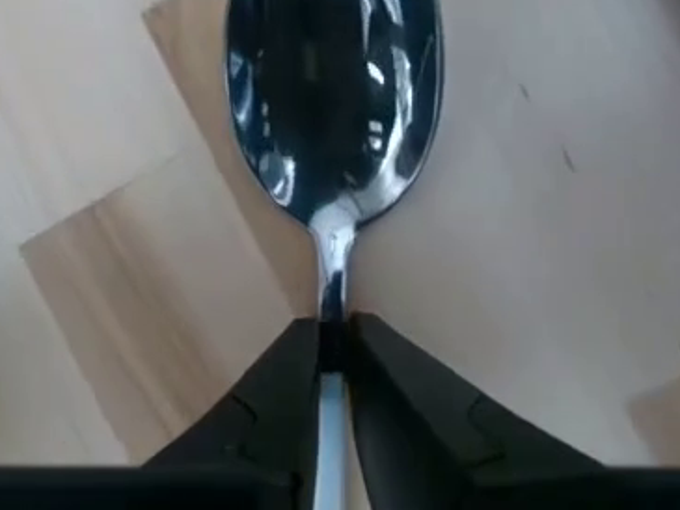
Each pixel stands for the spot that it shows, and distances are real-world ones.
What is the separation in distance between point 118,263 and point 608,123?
0.086 meters

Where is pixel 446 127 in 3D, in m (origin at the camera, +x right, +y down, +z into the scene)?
(0.017, -0.021, 0.101)

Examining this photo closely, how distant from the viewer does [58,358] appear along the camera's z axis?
4.29 inches

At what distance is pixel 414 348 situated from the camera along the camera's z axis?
0.299 ft

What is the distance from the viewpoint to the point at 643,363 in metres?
0.106

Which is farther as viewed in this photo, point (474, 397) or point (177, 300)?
point (177, 300)

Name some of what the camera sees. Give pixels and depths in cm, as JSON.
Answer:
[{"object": "spoon", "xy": [334, 73], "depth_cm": 9.4}]

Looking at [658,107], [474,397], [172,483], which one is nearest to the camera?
[172,483]

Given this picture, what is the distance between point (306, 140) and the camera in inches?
3.76

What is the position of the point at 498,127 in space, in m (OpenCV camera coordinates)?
(0.025, -0.021, 0.101)

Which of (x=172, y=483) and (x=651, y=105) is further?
(x=651, y=105)

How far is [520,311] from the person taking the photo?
0.344 feet

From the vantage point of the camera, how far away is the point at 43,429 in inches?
4.38

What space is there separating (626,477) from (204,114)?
0.275 ft

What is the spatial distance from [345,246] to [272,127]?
0.022m

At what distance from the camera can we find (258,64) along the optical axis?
0.094m

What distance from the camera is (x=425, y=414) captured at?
0.244 ft

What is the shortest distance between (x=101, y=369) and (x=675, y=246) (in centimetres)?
10.1
